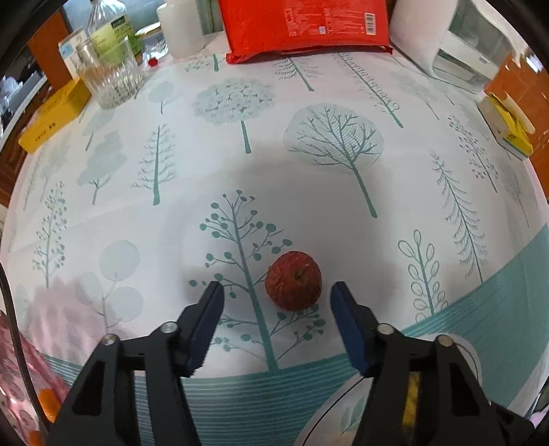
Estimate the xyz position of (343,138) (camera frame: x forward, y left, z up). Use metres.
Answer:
(0.179, -0.062, 0.076)

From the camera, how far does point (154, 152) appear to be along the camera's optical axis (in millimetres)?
173

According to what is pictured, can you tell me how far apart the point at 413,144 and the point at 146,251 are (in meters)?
0.27

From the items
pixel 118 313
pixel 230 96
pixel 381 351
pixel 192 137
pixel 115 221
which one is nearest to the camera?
pixel 381 351

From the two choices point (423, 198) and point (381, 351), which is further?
point (423, 198)

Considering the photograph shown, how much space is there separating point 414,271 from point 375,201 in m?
0.06

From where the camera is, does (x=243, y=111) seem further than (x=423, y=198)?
Yes

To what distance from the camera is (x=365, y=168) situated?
168 millimetres

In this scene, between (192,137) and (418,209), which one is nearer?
(418,209)

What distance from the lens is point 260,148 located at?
0.17 metres

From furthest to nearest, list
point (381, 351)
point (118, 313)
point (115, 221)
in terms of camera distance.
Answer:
point (115, 221) → point (118, 313) → point (381, 351)

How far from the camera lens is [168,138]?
0.18m

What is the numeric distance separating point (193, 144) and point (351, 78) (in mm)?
210

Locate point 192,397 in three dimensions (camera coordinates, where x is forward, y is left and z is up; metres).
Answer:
(0.104, 0.056, -0.119)

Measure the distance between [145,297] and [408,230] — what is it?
0.20 meters

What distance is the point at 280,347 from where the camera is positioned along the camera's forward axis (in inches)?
4.75

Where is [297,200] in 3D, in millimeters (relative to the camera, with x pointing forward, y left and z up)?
(156, -17, 16)

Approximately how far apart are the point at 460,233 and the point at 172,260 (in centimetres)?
24.9

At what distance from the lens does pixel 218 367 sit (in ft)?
0.38

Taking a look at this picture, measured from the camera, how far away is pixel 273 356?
118mm

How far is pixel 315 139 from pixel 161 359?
18.5 centimetres

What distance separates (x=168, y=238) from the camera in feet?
0.47

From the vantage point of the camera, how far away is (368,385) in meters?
0.11
